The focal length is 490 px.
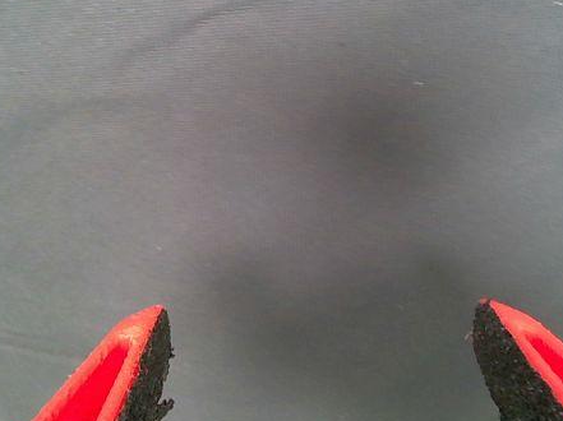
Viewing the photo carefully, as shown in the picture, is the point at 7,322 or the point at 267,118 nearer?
the point at 267,118

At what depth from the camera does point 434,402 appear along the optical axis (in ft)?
0.572

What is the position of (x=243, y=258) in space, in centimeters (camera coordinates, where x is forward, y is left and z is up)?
(15.6, 1.2, -1.5)

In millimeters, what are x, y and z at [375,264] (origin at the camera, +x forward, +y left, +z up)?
(153, -29, -17)

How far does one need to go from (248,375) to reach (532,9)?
5.61 inches

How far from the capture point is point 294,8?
123 mm

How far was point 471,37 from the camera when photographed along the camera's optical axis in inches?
4.86

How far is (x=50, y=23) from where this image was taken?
0.129 meters

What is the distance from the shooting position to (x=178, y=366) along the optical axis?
0.579 feet

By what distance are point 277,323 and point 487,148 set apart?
8.5cm

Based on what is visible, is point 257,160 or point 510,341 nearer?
point 510,341

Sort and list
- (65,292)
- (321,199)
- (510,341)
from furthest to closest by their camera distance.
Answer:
(65,292) > (321,199) > (510,341)

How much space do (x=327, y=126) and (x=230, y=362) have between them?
9.1 centimetres

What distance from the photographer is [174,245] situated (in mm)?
155

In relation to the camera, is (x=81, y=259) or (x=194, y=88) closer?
(x=194, y=88)

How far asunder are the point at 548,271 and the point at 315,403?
0.091 m

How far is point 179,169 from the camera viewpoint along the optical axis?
14.4 cm

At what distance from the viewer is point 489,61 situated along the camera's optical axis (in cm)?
12.6

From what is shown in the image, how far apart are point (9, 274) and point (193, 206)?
2.79 inches

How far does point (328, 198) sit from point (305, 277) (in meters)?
0.028

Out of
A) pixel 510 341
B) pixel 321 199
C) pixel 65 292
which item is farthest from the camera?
pixel 65 292

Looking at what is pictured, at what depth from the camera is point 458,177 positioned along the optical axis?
0.139m

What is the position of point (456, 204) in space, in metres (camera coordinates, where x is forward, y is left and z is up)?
(0.143, -0.051, 0.002)
